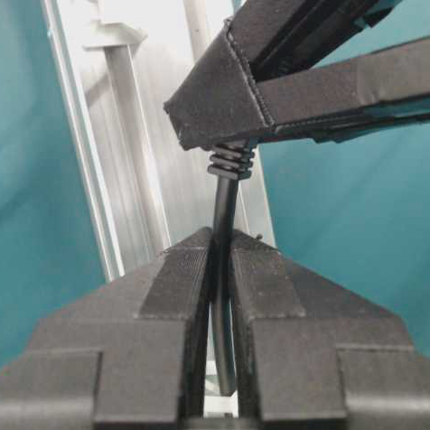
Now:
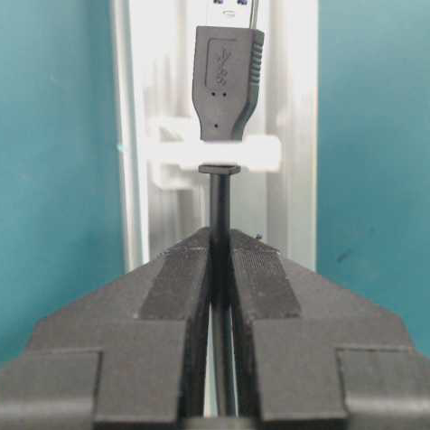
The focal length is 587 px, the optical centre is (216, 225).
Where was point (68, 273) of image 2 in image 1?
[22, 161]
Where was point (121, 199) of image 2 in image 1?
[60, 86]
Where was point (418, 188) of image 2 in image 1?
[344, 55]
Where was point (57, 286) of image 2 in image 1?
[14, 175]
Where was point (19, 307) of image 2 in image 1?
out of view
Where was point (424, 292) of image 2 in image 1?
[370, 155]
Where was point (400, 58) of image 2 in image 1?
out of view
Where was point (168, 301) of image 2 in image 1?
on the gripper
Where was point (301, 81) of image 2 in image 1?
out of view
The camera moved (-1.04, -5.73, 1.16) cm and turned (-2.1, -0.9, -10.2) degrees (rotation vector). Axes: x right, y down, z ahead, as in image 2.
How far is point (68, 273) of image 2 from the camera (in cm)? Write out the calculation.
Same point in image 1: (22, 161)
Lens distortion: small
Without the rotation = (22, 161) rotated by (2.1, 0.9, 10.2) degrees = (47, 107)
Shift in y = 107 − 273 = -166 px
Pixels from centre = 107 − 225 = -118 px
Depth = (focal length × move down − pixels from centre × move ahead) ÷ shift = (587 × (-5.73) − (-118) × 1.16) ÷ (-166) = (-3363.51 − (-136.88)) ÷ (-166) = -3226.63 ÷ (-166) = 19.4 cm
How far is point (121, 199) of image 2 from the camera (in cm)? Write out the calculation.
Same point in image 1: (60, 86)
Lens distortion: small
Without the rotation = (60, 86) rotated by (2.1, 0.9, 10.2) degrees = (97, 39)
Shift in y = 39 − 199 = -160 px
Pixels from centre = 39 − 225 = -186 px
Depth = (focal length × move down − pixels from centre × move ahead) ÷ shift = (587 × (-5.73) − (-186) × 1.16) ÷ (-160) = (-3363.51 − (-215.76)) ÷ (-160) = -3147.75 ÷ (-160) = 19.7 cm
